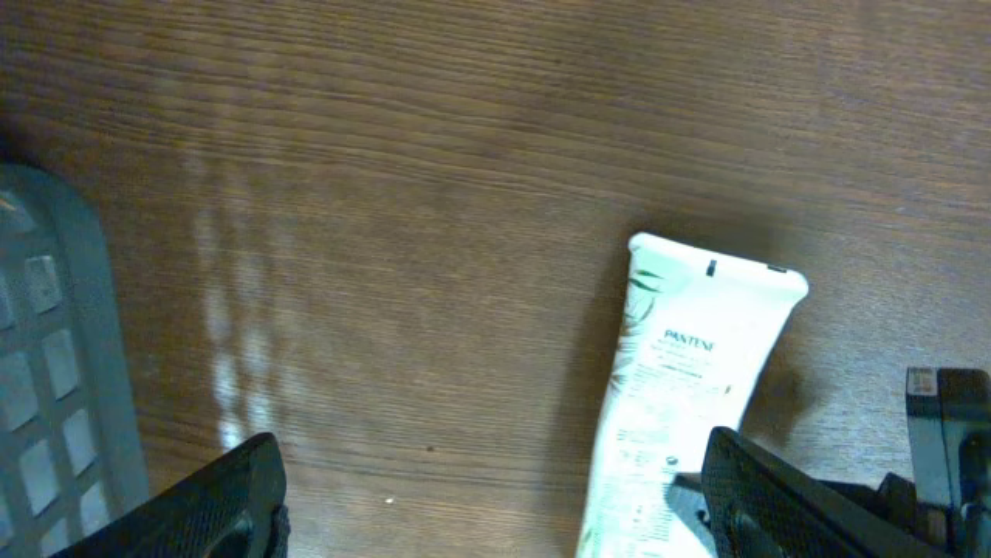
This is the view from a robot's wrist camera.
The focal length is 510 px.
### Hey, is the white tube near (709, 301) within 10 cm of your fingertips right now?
No.

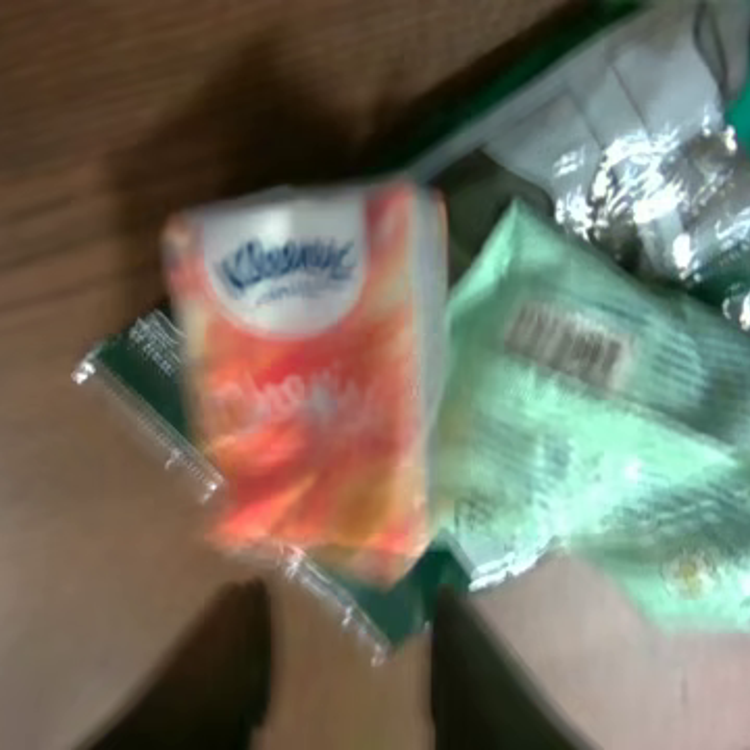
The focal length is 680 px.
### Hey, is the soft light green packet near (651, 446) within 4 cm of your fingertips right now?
No.

